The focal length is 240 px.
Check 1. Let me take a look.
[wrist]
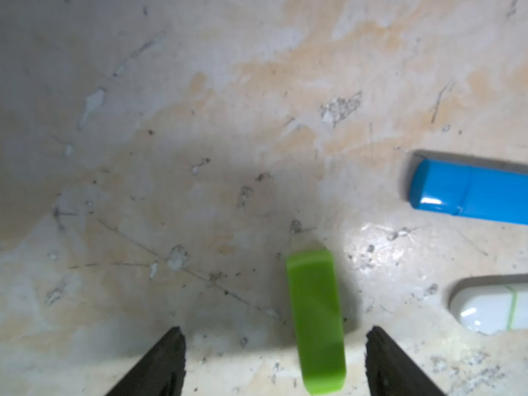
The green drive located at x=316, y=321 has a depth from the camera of 85 mm.
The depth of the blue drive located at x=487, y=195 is 76 mm.
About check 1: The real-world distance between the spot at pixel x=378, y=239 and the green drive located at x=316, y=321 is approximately 37 mm.
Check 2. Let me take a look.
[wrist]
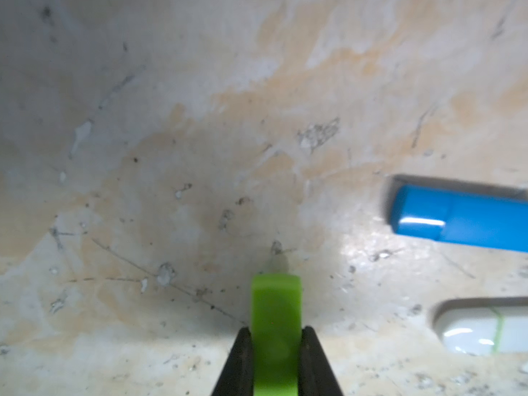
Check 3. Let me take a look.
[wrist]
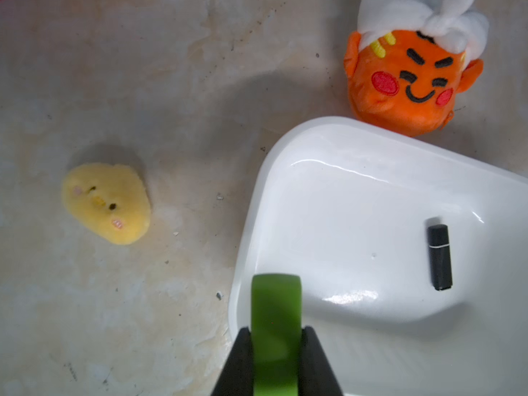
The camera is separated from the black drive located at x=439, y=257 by 206 mm.
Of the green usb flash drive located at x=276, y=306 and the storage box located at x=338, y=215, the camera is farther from the storage box.
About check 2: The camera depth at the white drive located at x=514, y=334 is 86 mm.
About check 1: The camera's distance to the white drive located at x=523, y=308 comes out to 86 mm.
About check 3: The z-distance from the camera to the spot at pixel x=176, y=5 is 202 mm.
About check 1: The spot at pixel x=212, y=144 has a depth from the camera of 85 mm.
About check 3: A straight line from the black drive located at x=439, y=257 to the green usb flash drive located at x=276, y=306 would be 203 mm long.
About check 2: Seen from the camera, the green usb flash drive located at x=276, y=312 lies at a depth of 78 mm.
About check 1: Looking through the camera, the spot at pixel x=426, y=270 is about 92 mm away.
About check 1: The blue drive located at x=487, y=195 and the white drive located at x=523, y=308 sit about 50 mm from each other.
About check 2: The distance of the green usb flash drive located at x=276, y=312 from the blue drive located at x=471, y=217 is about 71 mm.
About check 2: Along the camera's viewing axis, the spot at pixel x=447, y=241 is 78 mm out.
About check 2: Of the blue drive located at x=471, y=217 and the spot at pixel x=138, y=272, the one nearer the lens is the blue drive located at x=471, y=217.
